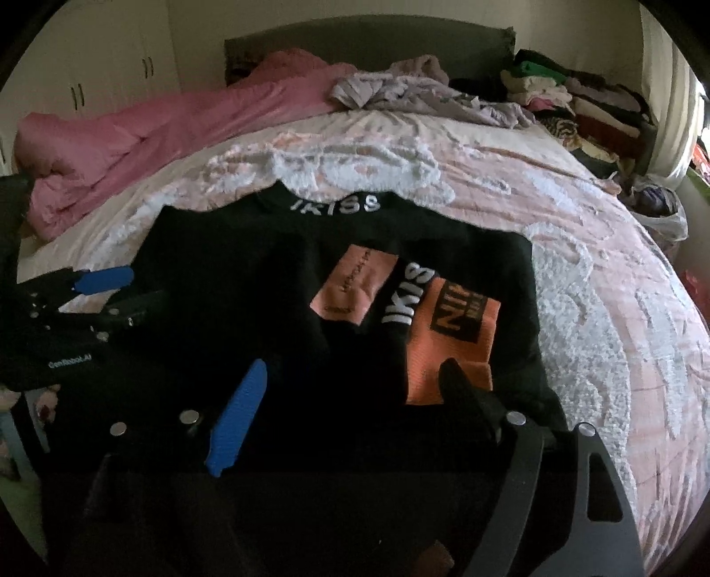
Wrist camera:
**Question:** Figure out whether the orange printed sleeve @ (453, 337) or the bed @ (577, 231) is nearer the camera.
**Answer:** orange printed sleeve

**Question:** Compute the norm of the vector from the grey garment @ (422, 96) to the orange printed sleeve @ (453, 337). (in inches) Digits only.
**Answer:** 35.3

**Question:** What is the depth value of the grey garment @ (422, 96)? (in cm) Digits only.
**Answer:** 71.6

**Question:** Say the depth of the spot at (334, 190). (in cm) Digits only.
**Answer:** 32.5

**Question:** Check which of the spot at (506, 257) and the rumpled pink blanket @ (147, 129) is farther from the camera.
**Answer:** rumpled pink blanket @ (147, 129)

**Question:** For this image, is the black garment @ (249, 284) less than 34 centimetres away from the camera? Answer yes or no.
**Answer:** Yes.

